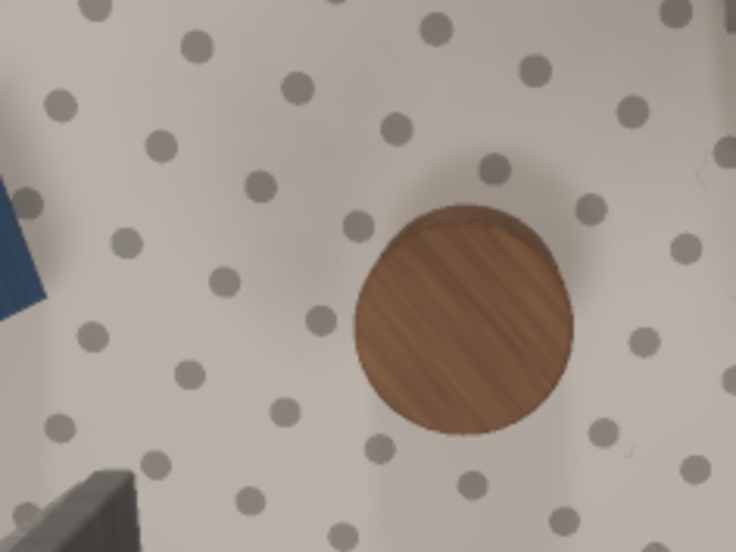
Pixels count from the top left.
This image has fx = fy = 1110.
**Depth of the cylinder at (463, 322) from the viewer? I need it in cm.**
17.4 cm

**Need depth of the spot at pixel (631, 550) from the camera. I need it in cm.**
20.3 cm

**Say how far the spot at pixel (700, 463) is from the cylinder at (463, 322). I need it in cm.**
5.9 cm

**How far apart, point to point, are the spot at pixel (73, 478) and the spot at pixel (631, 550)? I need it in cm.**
10.4 cm

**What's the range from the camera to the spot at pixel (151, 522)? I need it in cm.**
21.2 cm

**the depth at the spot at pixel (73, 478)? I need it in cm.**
21.2 cm

